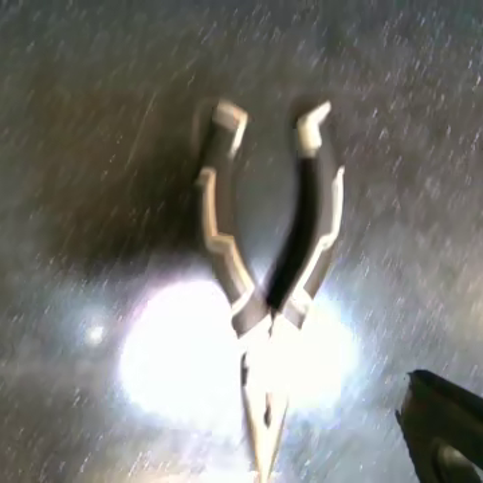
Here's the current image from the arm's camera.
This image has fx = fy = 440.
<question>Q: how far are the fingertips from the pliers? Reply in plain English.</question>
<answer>The pliers lies roughly 10.2 cm from the fingertips.</answer>
